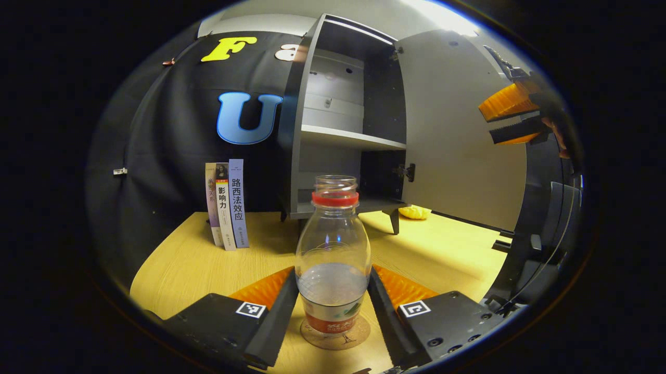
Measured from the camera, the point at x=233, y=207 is 35.5 centimeters away.
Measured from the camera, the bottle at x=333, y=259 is 10.4 centimeters away.
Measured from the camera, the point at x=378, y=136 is 62.4 centimeters away.
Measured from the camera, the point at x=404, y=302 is 7.3 centimeters away.
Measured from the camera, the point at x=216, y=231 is 35.7 centimeters away.
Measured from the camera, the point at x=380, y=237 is 52.8 centimeters away.
